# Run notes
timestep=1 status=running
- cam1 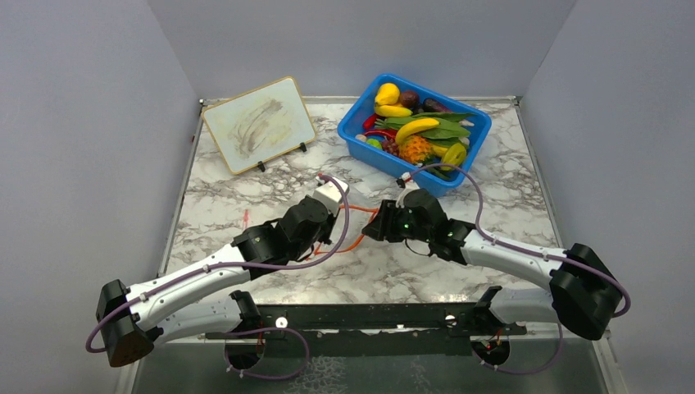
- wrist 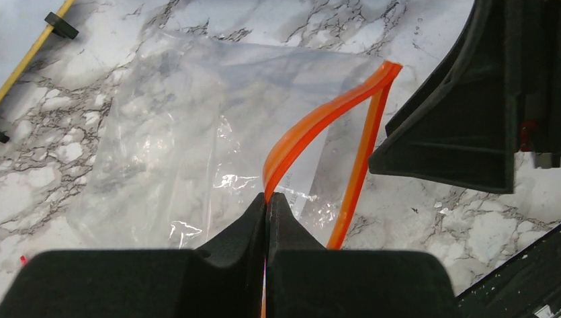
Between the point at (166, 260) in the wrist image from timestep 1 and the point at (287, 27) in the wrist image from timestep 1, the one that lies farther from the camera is the point at (287, 27) in the wrist image from timestep 1.
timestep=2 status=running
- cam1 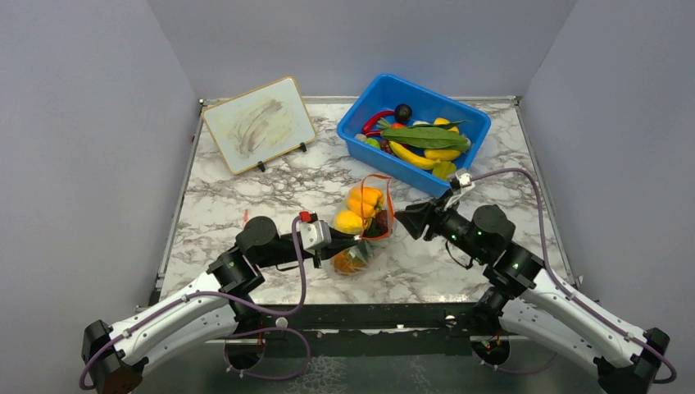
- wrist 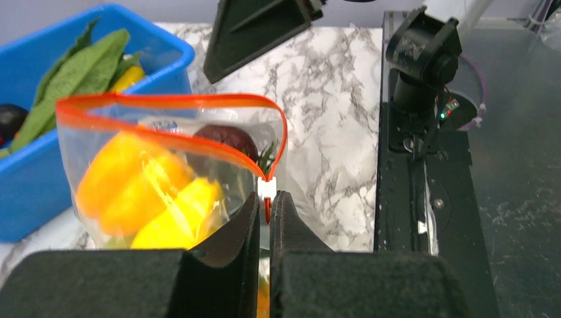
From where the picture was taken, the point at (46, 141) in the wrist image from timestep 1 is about 0.345 metres away.
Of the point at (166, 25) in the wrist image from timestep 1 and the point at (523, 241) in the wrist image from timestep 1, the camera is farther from the point at (166, 25) in the wrist image from timestep 1.
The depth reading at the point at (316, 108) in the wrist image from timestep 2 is 0.506 metres.
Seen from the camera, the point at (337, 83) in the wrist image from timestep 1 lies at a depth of 0.342 metres.
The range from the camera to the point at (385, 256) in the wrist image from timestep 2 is 0.033 metres.
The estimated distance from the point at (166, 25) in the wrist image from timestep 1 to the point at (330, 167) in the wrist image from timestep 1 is 0.271 metres.
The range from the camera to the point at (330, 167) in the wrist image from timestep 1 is 0.323 metres.
